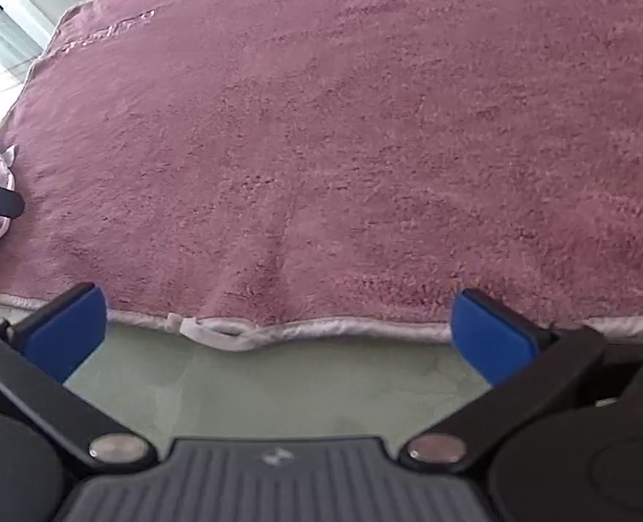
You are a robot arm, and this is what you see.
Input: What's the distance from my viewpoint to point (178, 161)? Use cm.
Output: 29.0
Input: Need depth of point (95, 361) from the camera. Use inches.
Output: 10.1
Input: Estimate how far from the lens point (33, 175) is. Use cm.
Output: 36.1
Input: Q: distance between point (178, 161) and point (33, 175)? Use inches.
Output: 6.0
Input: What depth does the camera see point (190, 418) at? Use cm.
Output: 21.8
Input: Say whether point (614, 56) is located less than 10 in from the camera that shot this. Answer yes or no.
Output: Yes
